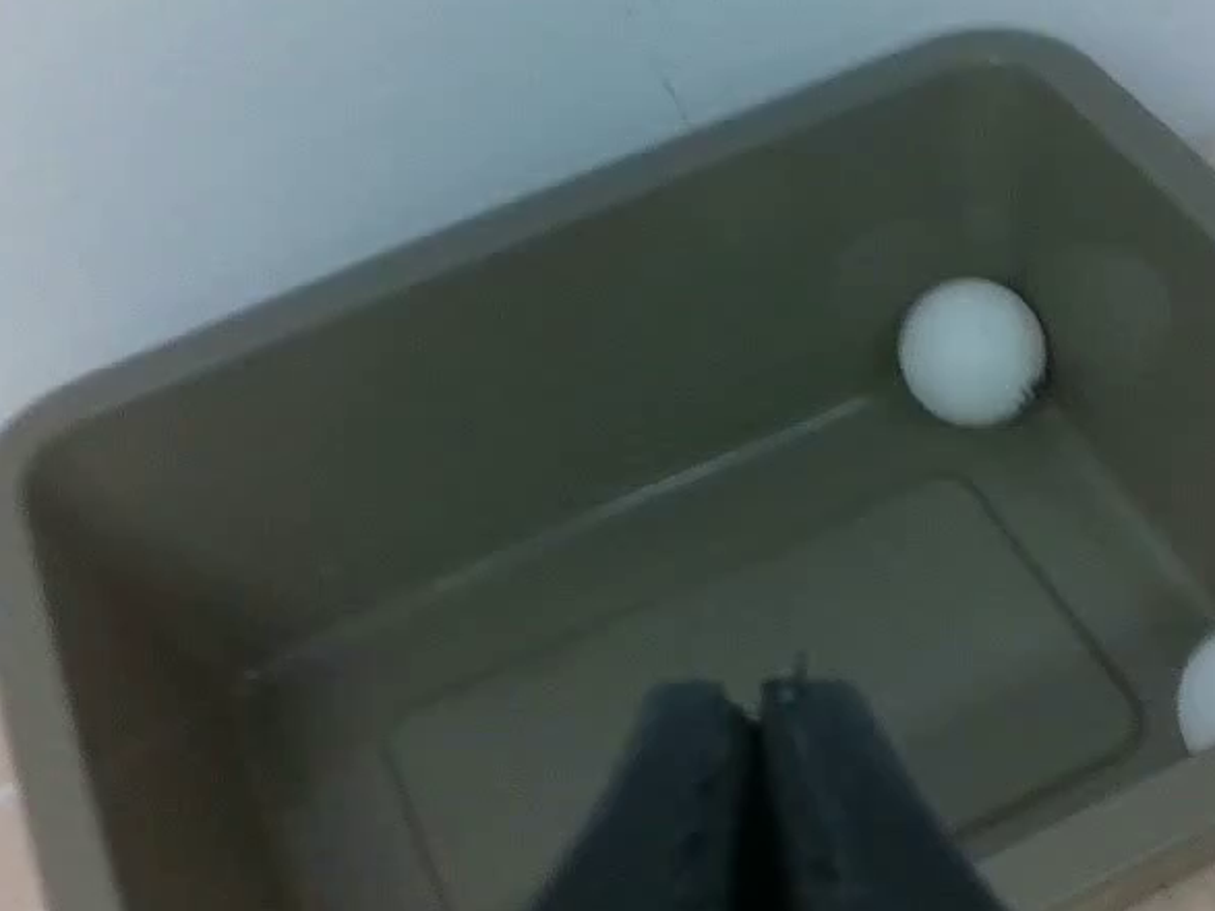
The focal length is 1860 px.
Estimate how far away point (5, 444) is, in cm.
44.0
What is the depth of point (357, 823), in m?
0.463
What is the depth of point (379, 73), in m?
0.453
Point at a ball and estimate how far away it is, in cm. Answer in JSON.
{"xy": [969, 328], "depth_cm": 50.0}
